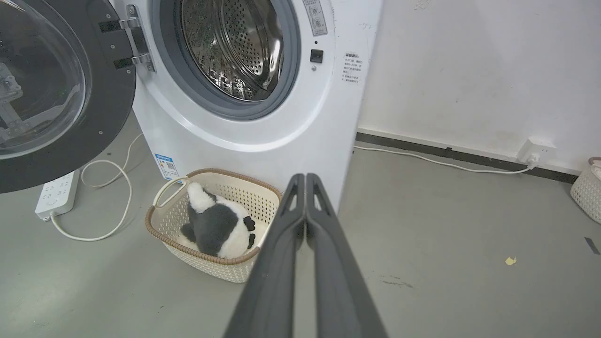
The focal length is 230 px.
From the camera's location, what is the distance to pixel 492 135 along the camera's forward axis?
87.0 centimetres

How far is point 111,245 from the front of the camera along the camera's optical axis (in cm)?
62.4

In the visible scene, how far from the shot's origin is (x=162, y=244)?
631 mm

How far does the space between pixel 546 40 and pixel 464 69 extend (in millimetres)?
230

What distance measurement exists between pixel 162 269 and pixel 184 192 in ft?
0.662

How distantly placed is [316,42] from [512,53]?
0.735m

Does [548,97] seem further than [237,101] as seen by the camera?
Yes

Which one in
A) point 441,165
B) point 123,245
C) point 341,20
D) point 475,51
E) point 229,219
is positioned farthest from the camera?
point 441,165

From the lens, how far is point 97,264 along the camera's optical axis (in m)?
0.581

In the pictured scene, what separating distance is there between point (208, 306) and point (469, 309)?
61.0 centimetres

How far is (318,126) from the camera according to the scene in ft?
1.549

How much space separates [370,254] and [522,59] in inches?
30.94

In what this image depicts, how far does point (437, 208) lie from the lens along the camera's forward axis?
0.767 metres

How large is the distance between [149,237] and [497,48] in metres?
1.211

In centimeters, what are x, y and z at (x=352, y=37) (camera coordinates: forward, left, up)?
(36.1, -8.4, 20.2)

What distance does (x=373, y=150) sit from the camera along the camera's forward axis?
1015 mm

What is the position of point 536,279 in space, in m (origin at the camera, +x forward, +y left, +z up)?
(0.578, -0.637, -0.302)

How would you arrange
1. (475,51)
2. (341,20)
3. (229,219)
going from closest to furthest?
(341,20) < (229,219) < (475,51)

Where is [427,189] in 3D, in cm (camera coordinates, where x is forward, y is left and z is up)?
(83.4, -47.0, -8.6)

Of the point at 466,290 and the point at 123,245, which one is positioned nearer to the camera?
the point at 466,290

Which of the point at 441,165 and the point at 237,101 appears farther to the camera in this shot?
the point at 441,165

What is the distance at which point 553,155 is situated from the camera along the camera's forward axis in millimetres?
827

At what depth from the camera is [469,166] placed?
3.058 ft
